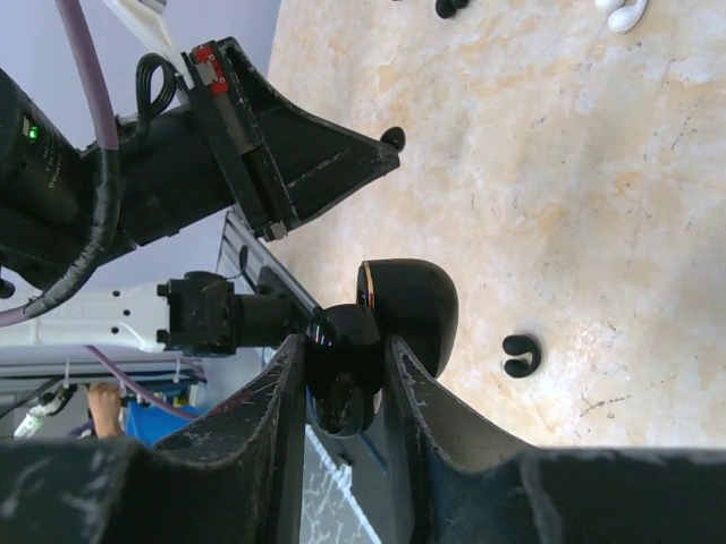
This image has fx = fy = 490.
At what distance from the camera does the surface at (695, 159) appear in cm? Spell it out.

twenty-three centimetres

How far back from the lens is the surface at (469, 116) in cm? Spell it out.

thirty-six centimetres

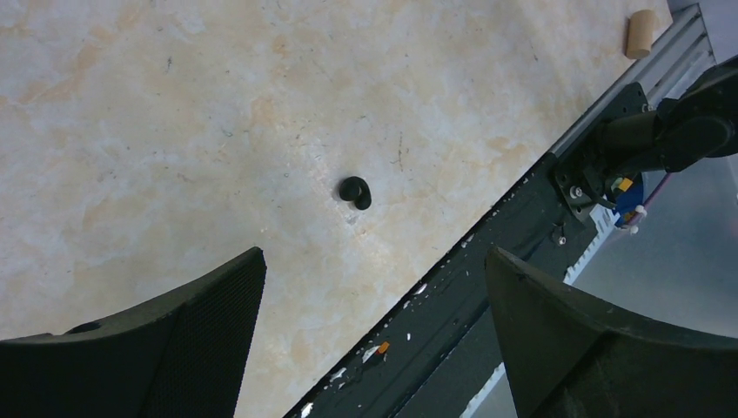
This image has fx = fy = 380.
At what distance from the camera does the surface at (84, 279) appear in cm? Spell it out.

twenty-one centimetres

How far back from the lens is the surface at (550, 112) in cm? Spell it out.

thirty-nine centimetres

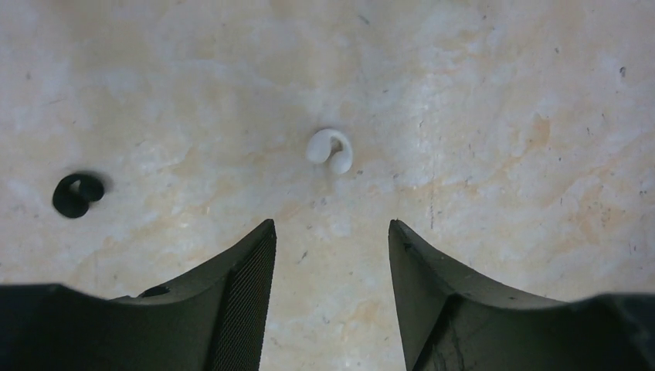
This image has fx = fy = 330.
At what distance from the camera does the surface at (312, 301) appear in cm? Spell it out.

twenty-three centimetres

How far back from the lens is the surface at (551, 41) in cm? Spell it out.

nineteen centimetres

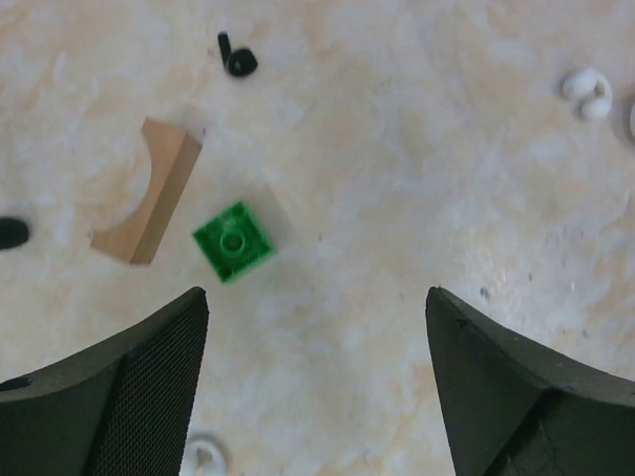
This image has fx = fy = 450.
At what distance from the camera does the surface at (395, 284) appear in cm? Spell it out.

twenty-five centimetres

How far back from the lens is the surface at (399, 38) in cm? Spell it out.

twenty-six centimetres

